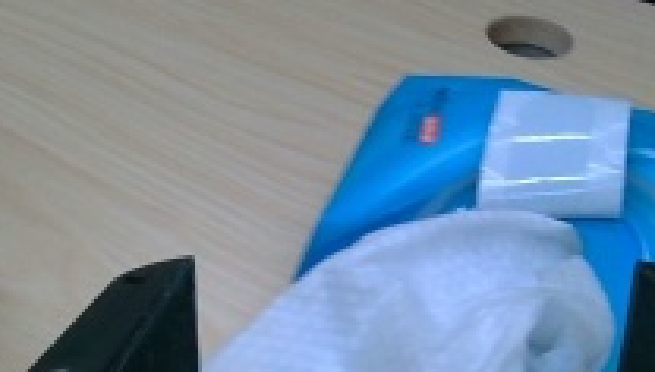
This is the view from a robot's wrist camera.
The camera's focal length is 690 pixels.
<question>hey which is further back, pixel (218,206) or pixel (650,26)</question>
<answer>Pixel (650,26)</answer>
<question>pixel (237,127) further than 24 centimeters from cam</question>
<answer>Yes</answer>
<question>I'm wondering how far pixel (650,26) is from pixel (218,206).</question>
<answer>~28.2 centimeters</answer>
<question>Work out how far pixel (111,133) is from the camera's viewpoint.</question>
<answer>~32.4 centimeters</answer>
